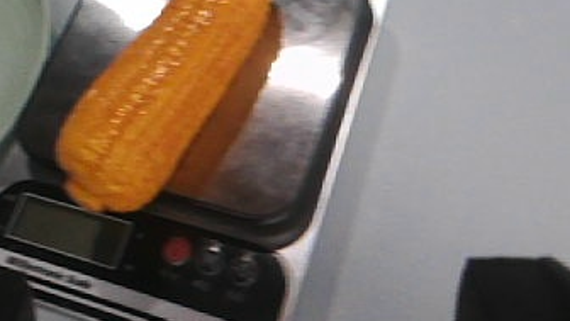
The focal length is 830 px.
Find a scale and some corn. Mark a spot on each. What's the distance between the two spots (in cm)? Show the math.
Scale: at (194, 274), depth ≈ 33.9 cm
Corn: at (126, 133), depth ≈ 31.7 cm
Gap in the image plane ≈ 6.3 cm
Depth gap = 33.9 - 31.7 = 2.2 cm
Straight-line distance = √(gap in the image plane² + depth gap²) = √(6.3² + 2.2²) = 6.7 cm
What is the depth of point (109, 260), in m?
0.350
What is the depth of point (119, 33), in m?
0.393
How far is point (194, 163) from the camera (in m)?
0.350
